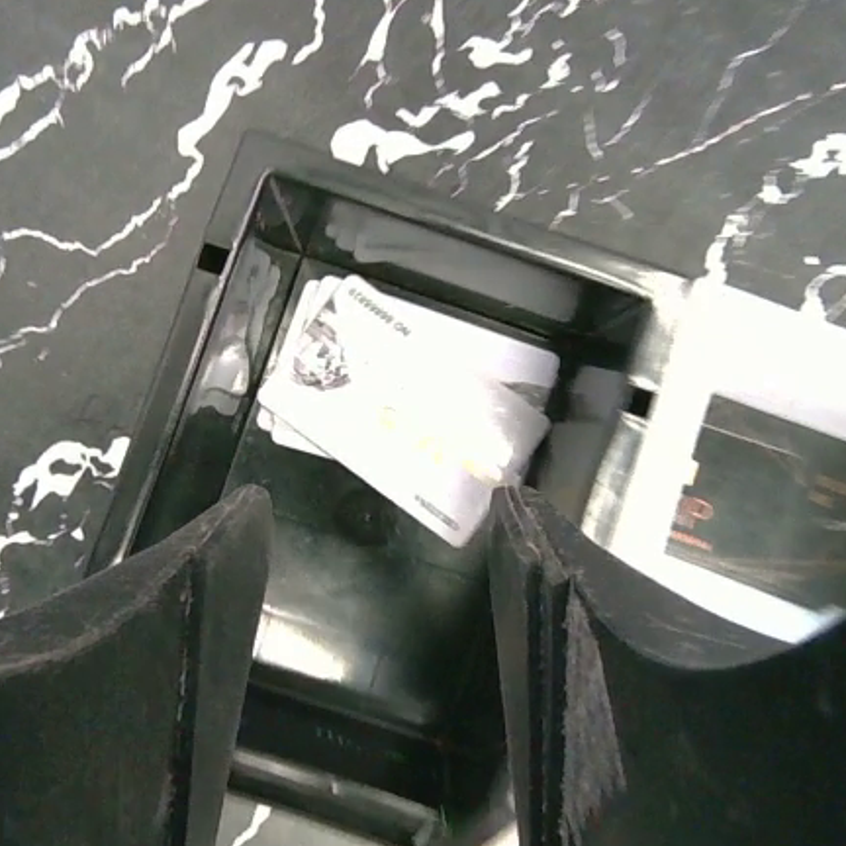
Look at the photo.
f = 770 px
[request] what sideways move puts the gripper in line with the white card seen at x=429, y=433 (cm)?
[reply] right: 1.3 cm
[request] How far should you strafe to line up with the black tray seen at x=373, y=733 (cm)?
[reply] left: 0.8 cm
[request] How far is the white card seen at x=429, y=433 beyond where the jaws currently end, along the gripper axis?
A. 7.9 cm
B. 3.8 cm
[reply] A
[request] Quick one: depth of the black tray seen at x=373, y=733?
A. 25.3 cm
B. 36.9 cm
C. 17.4 cm
D. 11.9 cm
[reply] A
